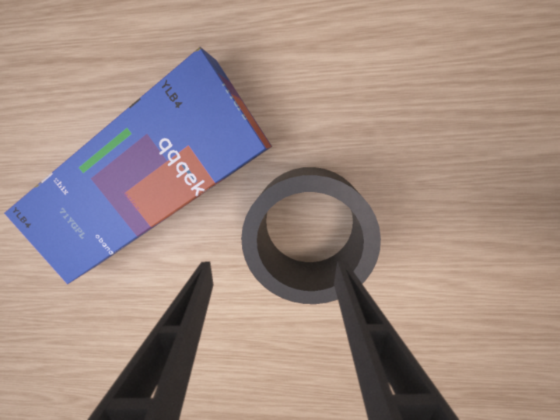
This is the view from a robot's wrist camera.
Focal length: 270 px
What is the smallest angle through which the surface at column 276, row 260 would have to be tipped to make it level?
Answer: approximately 90 deg
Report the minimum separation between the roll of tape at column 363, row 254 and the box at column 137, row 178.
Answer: approximately 0.9 inches
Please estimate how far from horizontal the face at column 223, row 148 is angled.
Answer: approximately 0 deg
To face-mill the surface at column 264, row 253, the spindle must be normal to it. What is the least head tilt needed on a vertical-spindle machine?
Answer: approximately 90 deg
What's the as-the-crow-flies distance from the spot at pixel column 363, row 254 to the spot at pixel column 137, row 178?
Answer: approximately 7.0 inches
